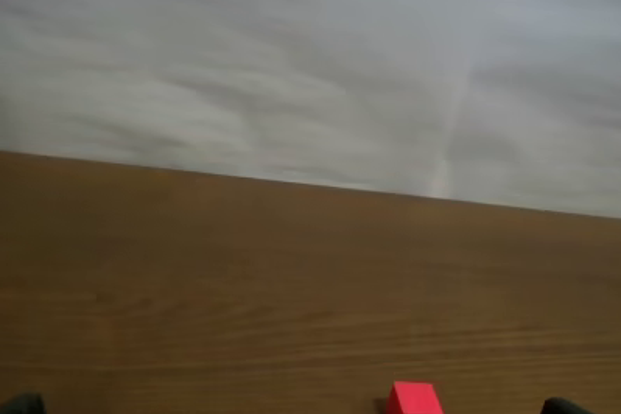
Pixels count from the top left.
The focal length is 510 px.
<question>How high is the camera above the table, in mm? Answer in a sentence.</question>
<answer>The lens's height over the table is 252 mm.</answer>
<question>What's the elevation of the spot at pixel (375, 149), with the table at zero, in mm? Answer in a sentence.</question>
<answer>The spot at pixel (375, 149) is 54 mm above the table.</answer>
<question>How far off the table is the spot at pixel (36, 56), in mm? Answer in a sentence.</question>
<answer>Measured up from the table, the spot at pixel (36, 56) is at 116 mm.</answer>
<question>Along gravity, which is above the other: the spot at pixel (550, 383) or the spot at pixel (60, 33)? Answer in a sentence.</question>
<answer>The one that's higher is the spot at pixel (60, 33).</answer>
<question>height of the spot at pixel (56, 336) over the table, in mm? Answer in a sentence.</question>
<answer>Relative to the table, the height of the spot at pixel (56, 336) is 0 mm.</answer>
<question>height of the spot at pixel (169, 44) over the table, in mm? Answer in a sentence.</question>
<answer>Relative to the table, the height of the spot at pixel (169, 44) is 146 mm.</answer>
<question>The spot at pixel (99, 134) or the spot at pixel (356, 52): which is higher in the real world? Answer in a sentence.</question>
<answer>The one that's higher is the spot at pixel (356, 52).</answer>
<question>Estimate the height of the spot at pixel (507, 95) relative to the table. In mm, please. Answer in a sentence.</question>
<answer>Relative to the table, the height of the spot at pixel (507, 95) is 142 mm.</answer>
